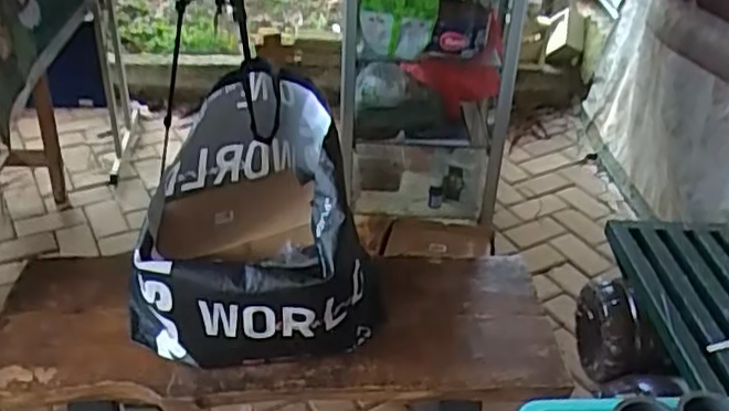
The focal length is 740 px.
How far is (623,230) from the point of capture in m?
1.59

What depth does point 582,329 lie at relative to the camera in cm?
169.6

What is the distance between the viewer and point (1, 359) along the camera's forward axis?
1.26 metres

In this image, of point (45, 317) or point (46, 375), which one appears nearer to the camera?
point (46, 375)

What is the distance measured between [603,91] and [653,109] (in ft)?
1.54

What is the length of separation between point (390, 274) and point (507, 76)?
528 mm

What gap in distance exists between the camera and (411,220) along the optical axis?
5.969 feet

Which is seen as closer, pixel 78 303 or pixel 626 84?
pixel 78 303

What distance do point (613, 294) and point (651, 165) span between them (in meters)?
0.79

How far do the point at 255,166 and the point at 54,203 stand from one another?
1.31 metres

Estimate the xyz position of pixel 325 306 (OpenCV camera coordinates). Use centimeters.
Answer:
(-5.9, 15.2, 111.6)

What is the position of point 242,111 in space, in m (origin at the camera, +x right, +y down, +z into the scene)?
(-0.230, -0.178, 1.404)

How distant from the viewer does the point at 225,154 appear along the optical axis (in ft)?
4.65

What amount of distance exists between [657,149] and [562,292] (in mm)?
512

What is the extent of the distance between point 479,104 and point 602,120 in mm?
906

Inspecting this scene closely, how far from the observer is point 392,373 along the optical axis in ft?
3.97

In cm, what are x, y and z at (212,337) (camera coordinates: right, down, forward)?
(-24.3, 21.1, 119.1)

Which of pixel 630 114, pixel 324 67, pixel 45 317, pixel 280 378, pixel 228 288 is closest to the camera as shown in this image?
pixel 228 288

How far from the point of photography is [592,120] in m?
2.67

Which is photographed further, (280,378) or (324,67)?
(324,67)

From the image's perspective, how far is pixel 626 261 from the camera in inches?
61.23

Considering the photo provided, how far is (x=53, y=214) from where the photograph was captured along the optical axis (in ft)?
7.97

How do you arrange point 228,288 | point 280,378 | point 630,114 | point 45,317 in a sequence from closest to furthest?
point 228,288 → point 280,378 → point 45,317 → point 630,114
